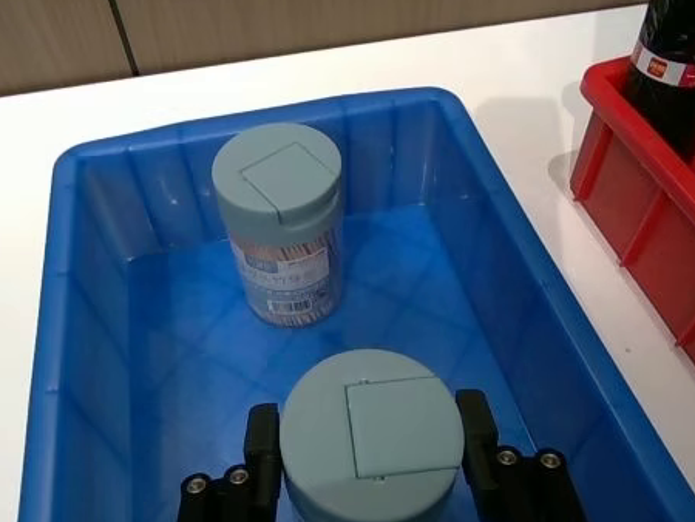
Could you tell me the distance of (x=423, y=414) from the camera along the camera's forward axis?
165mm

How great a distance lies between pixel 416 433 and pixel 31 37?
334 millimetres

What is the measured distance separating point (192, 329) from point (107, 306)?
4.0cm

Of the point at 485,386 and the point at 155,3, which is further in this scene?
the point at 155,3

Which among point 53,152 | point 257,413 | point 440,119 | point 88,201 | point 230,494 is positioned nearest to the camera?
point 230,494

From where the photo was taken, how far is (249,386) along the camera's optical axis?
0.249m

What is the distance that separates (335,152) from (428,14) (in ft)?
0.803

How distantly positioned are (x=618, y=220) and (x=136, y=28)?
298 millimetres

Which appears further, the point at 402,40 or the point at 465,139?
the point at 402,40

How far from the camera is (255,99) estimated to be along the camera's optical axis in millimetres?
377

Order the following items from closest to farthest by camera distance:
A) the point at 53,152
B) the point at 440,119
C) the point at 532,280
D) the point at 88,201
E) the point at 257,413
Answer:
the point at 257,413, the point at 532,280, the point at 88,201, the point at 440,119, the point at 53,152

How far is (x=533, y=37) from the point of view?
0.427 meters

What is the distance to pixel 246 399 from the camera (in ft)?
0.807

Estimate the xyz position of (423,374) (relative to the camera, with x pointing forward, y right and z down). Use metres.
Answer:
(0.171, 0.021, 0.031)

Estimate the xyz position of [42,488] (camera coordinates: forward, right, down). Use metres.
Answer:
(0.158, -0.078, 0.058)

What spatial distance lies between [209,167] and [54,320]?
0.098 metres

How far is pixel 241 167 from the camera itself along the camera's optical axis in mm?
213

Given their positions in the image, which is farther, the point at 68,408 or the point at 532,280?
the point at 532,280

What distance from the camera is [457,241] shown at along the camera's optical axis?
0.898 ft

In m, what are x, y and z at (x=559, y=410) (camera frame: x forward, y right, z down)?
(0.207, 0.071, 0.050)

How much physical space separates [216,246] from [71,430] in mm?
128

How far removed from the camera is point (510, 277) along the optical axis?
0.225 m

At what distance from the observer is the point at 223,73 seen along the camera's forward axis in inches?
15.49
